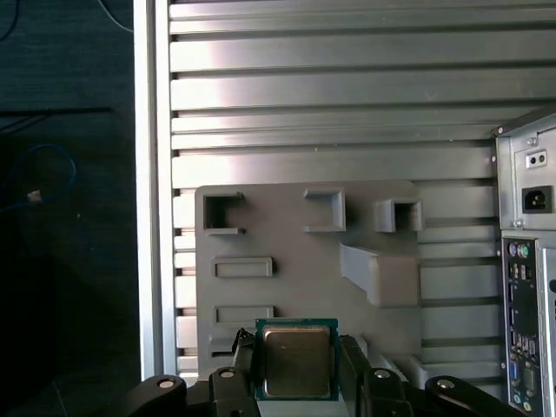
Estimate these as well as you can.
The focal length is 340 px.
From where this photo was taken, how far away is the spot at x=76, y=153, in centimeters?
Around 122.9 centimeters

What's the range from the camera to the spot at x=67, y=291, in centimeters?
Around 120.3 centimeters

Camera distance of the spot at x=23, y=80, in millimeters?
Around 1235 millimeters

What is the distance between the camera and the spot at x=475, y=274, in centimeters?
Around 34.0 centimeters

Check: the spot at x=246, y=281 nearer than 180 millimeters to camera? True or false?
False

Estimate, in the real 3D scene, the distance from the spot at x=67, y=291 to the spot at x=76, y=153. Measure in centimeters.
Around 49.4 centimeters

